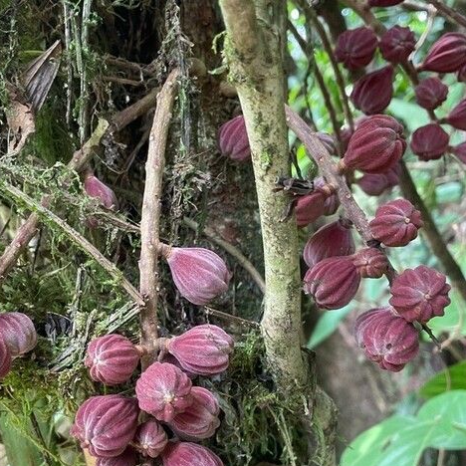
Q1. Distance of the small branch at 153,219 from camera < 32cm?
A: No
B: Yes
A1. A

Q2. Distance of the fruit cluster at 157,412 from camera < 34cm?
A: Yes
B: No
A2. B

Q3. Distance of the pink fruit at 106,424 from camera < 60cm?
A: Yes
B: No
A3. A

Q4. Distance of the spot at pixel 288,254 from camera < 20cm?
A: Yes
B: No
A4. B

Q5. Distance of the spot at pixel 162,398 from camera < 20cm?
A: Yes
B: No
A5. B

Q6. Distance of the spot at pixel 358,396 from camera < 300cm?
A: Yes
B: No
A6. A

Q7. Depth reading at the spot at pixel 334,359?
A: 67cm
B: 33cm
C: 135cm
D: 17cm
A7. C

